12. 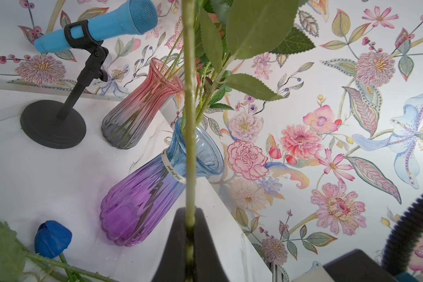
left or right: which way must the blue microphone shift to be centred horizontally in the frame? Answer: right
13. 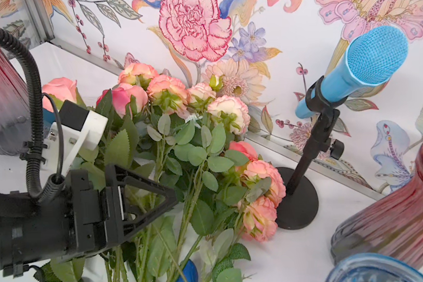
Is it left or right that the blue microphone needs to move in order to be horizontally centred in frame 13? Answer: left
